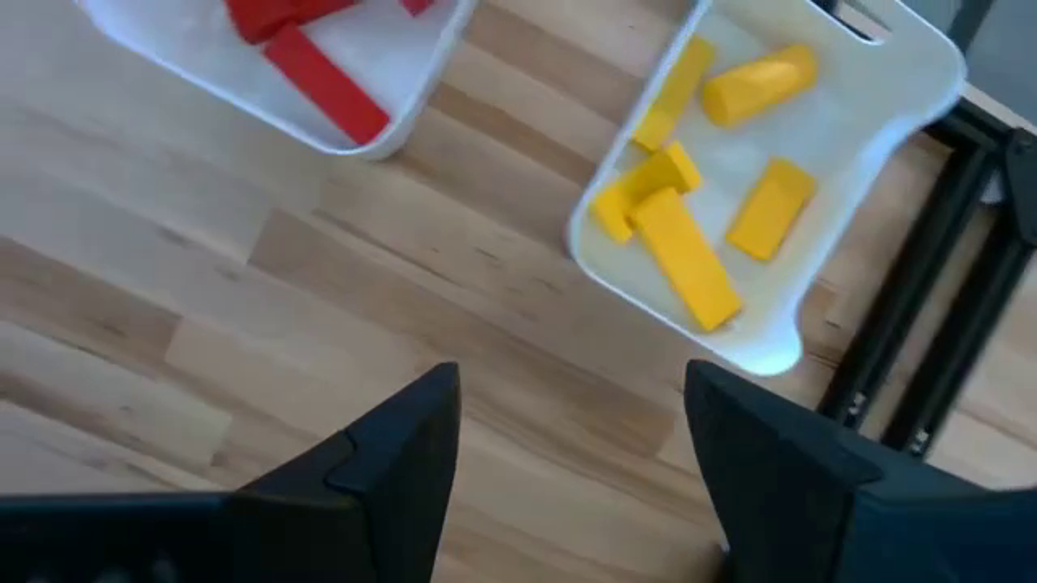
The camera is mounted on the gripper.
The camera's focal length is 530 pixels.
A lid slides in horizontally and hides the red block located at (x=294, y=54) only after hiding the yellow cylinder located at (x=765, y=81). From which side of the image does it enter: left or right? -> right
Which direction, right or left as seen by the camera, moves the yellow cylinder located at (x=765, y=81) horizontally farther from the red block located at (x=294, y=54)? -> right
